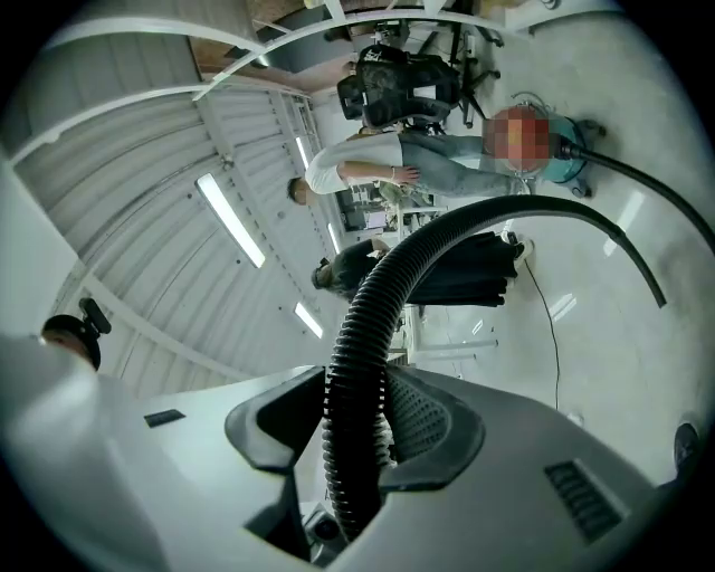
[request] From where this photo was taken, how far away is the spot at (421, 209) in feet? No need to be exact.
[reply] 8
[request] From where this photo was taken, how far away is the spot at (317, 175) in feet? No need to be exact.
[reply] 3
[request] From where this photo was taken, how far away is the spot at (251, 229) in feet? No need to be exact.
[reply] 8
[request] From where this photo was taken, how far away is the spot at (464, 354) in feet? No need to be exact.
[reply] 5
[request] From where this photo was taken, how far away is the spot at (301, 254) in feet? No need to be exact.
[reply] 13
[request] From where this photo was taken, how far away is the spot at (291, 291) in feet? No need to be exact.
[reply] 11
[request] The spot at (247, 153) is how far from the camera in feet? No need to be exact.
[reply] 7
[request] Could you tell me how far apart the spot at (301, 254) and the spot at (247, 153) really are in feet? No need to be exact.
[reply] 8
